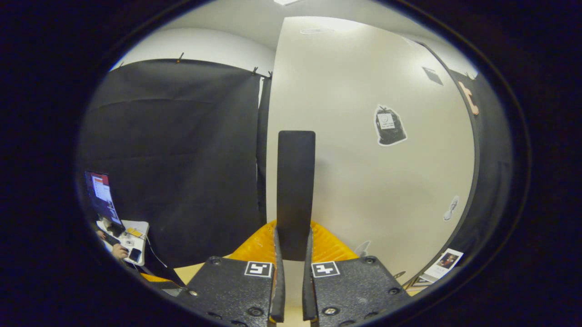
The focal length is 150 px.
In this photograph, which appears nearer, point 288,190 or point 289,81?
point 288,190

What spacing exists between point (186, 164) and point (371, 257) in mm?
504

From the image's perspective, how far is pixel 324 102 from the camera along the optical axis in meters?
0.15

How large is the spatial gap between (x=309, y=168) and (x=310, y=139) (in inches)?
0.94

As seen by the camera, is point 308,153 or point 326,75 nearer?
point 308,153

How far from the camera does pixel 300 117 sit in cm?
15.3

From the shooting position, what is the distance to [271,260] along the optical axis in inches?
2.92

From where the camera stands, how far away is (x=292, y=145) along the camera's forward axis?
4.23 inches

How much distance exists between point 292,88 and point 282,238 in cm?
19.2

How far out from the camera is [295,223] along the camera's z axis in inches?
4.55

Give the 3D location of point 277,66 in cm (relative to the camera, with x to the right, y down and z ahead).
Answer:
(-2.3, -17.1, 16.9)

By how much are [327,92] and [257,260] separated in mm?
191

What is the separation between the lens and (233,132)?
48.8cm

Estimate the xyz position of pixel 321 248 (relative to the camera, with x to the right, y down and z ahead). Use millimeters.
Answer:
(20, 66, 87)

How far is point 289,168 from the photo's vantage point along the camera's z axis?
0.11 m

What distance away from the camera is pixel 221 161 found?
1.530 feet

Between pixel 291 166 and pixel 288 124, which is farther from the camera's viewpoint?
pixel 288 124

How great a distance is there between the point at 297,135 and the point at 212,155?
1.436ft

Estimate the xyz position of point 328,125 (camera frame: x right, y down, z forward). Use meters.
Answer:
(0.038, -0.050, 0.144)

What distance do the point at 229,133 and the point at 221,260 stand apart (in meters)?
0.50

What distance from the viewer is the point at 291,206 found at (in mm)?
115
